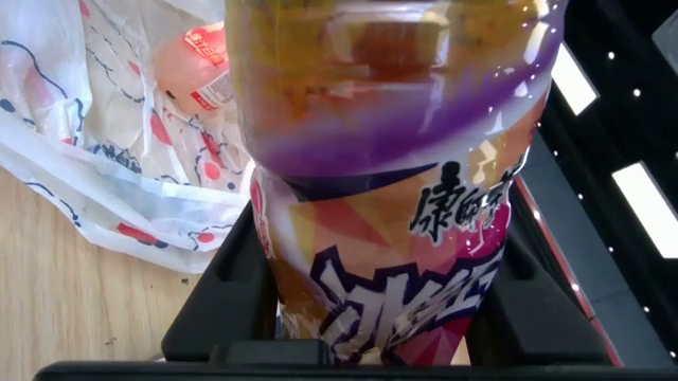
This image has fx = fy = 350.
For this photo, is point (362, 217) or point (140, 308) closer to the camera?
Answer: Point (362, 217), I think.
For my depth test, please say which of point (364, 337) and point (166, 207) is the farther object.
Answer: Point (166, 207), by depth.
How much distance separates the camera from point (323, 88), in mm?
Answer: 56 millimeters.
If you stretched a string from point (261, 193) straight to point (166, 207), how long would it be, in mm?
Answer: That's roughly 165 millimeters.
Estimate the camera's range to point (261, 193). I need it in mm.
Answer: I'd say 75 millimeters.
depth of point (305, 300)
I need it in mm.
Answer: That's 79 millimeters.
